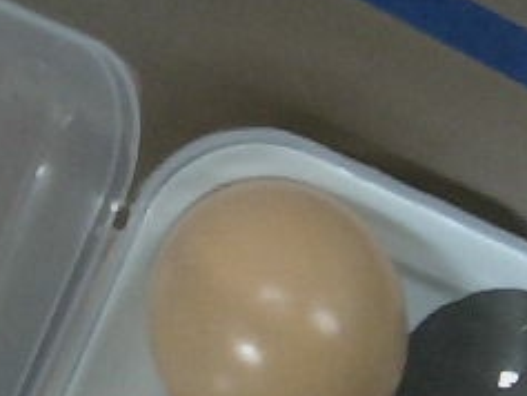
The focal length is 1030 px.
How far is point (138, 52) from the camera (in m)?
0.20
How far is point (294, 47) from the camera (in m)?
0.20
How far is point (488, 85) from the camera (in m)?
0.21
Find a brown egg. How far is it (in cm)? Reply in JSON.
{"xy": [276, 294], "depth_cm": 14.8}
